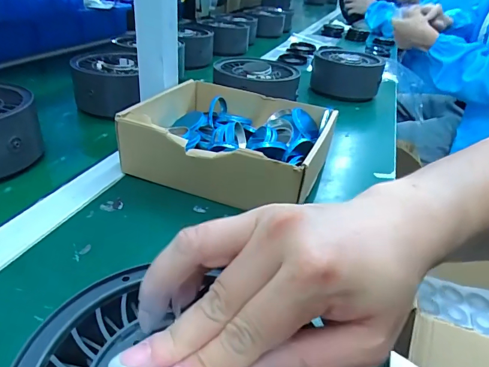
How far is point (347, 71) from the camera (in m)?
0.727
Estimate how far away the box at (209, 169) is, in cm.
45.4
